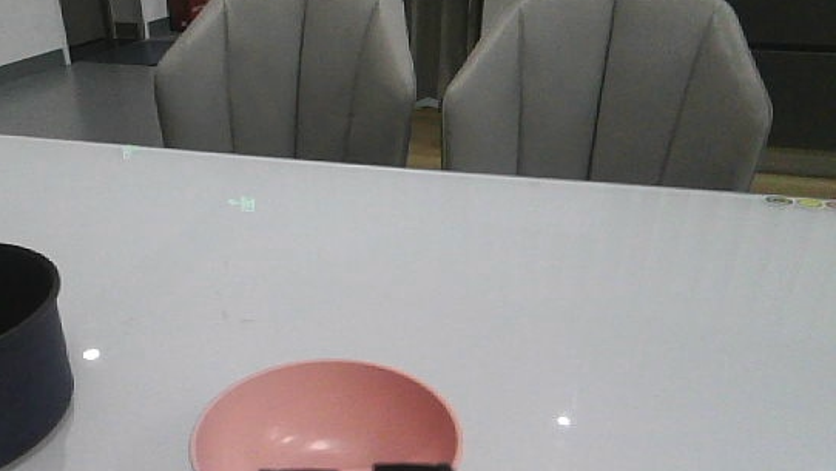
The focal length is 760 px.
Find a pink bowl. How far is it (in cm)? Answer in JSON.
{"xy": [340, 416], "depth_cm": 43.4}
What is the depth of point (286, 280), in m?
0.659
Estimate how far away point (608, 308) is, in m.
0.610
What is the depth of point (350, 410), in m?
0.433
